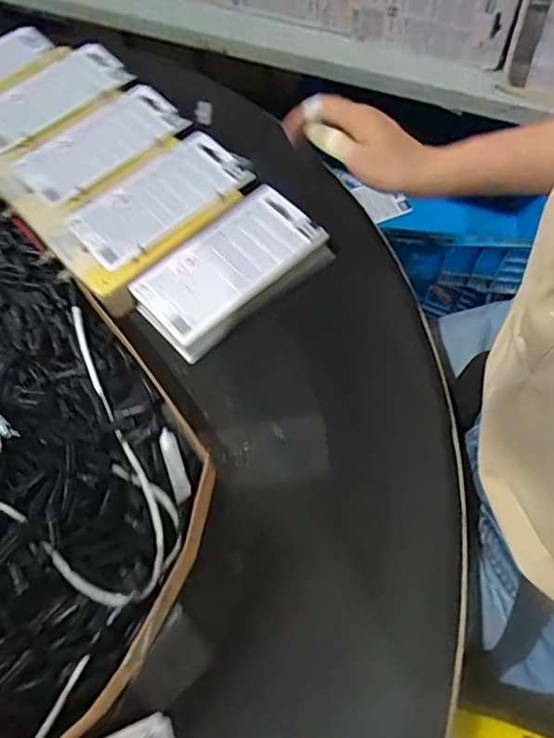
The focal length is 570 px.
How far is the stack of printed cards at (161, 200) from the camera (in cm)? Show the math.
Endpoints: (86, 248), (232, 153)
Real size ≈ 17.4 cm
Size in pixels = √((232 − 86)² + (248 − 153)²) = 174 px
Depth = focal length × real size ÷ size in pixels = 570 × 17.4 ÷ 174 = 57.0 cm
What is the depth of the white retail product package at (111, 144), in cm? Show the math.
Endpoints: (29, 189), (168, 101)
Real size ≈ 18.2 cm
Size in pixels = √((168 − 29)² + (189 − 101)²) = 165 px
Depth = focal length × real size ÷ size in pixels = 570 × 18.2 ÷ 165 = 62.9 cm
